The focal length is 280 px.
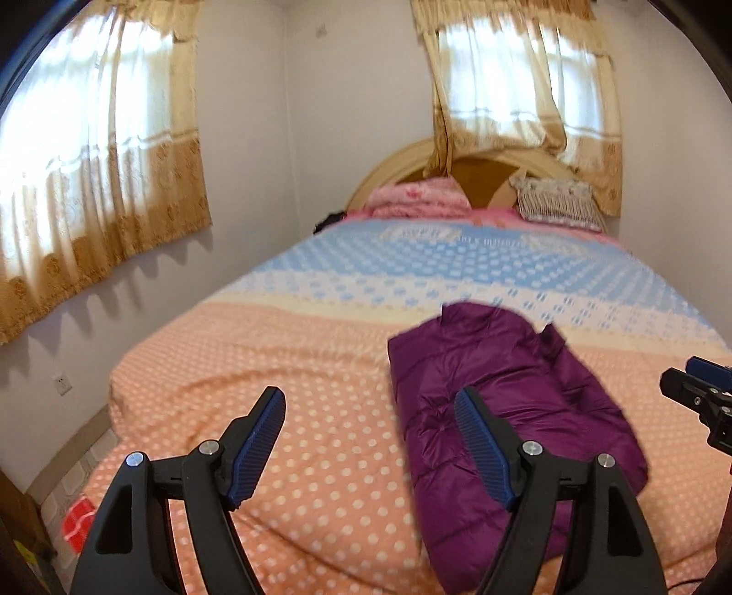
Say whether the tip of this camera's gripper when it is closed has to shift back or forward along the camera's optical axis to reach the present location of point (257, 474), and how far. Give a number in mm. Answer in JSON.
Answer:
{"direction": "back", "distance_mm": 55}

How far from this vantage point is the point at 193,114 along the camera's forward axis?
40.01 inches

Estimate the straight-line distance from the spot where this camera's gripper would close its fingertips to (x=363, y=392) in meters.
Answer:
0.237

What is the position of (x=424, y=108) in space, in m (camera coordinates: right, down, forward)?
(0.377, -1.400, 1.496)

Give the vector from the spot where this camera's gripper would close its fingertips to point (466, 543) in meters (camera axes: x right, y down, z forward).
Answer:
(0.069, 0.126, 0.011)

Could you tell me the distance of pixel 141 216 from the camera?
0.948 m

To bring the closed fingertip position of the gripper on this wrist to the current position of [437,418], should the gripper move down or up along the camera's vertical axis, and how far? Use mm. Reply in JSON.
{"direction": "down", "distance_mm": 55}

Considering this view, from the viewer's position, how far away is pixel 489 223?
4.142ft

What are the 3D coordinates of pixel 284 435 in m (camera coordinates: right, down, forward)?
(-0.099, 0.140, 0.300)

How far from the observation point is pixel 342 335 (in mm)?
483

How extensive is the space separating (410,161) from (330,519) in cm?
196.8

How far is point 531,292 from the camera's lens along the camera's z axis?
579 millimetres

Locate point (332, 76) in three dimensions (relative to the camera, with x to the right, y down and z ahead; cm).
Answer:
(-27.6, -183.5, 156.3)

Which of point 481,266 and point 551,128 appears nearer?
point 481,266

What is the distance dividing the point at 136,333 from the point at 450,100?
2310mm

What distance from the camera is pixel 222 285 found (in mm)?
1613

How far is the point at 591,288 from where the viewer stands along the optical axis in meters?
0.590

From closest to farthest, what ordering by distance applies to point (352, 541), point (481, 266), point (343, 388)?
point (352, 541) < point (343, 388) < point (481, 266)

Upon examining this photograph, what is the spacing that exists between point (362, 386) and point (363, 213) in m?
1.421

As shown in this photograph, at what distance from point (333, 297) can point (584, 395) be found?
0.517 meters

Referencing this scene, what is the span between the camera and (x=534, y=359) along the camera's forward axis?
0.837ft

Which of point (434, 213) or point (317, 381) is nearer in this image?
point (317, 381)

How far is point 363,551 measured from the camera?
0.185 m

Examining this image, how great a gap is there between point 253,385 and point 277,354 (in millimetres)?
72

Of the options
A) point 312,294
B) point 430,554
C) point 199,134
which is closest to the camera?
point 430,554

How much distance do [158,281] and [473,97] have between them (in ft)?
7.082
